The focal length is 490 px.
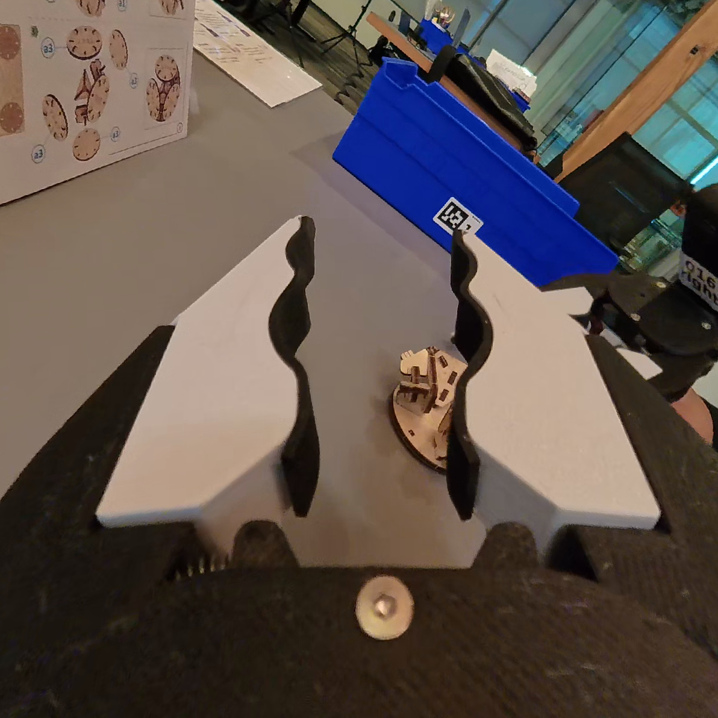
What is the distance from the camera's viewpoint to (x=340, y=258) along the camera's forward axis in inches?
12.76

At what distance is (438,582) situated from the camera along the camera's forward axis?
56 mm

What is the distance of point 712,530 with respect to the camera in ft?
0.21

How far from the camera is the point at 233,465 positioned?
73 millimetres

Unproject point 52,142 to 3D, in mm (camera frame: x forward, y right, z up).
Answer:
(197, -125, 91)

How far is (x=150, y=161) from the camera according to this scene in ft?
0.86

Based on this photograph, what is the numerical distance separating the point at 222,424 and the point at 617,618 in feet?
0.18

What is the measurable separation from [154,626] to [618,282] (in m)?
0.34

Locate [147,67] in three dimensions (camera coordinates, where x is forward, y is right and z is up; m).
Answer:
(0.237, -0.109, 0.153)

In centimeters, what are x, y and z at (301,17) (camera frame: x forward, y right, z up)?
(428.0, -55.9, 335.8)

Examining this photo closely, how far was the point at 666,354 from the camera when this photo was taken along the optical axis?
282mm

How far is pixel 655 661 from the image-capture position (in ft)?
0.17

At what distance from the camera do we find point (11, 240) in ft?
0.59

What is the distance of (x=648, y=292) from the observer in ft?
1.01

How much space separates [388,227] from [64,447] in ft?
1.21
